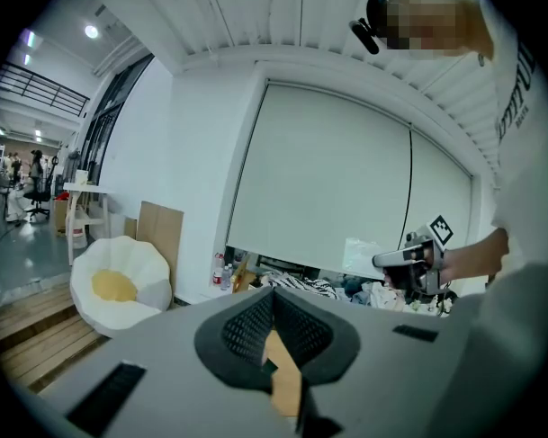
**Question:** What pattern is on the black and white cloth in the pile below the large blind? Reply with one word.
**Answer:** Striped

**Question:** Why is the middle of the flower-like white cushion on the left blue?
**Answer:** The middle of that cushion is yellow, not blue.

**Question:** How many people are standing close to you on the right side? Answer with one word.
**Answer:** One

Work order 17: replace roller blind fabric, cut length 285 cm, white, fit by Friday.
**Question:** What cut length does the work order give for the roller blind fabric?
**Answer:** 285 cm

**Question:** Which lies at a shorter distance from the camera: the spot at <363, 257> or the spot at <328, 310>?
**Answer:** The spot at <328, 310>.

